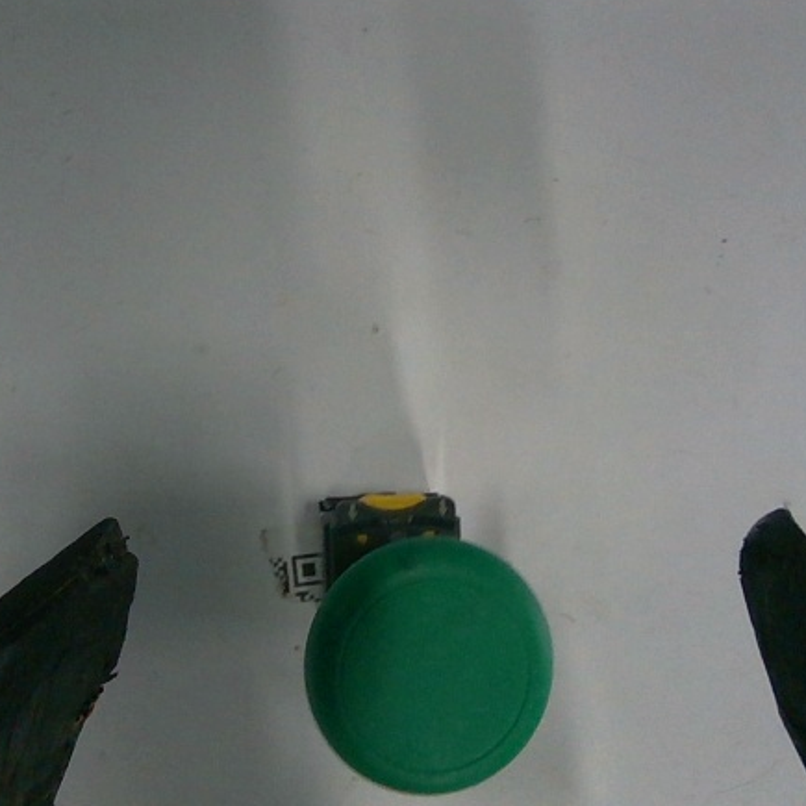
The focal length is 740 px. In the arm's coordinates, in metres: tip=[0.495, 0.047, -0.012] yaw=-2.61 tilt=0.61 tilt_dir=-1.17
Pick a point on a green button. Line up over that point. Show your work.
Green button: at (430, 664)
Where the gripper would land: (425, 536)
Gap right in the picture ≈ 0.001 m
Gap up in the picture ≈ -0.019 m
Picture right, in the arm's axes = (cos(yaw), sin(yaw)) = (cos(-2.61), sin(-2.61)) = (-0.862, -0.507)
Picture up, in the arm's axes = (-sin(yaw), cos(yaw)) = (0.507, -0.862)
Move = gap right · picture right + gap up · picture up = 0.001 · (-0.862, -0.507) + (-0.019) · (0.507, -0.862) = (-0.010, 0.016) m
Target = tip + move = (0.495, 0.047) + (-0.010, 0.016) = (0.485, 0.063) m
Length of the move = √((-0.010)² + 0.016²) = 0.019 m
Lined up before moving (within 0.02 m)? 0.019 < 0.02, so yes
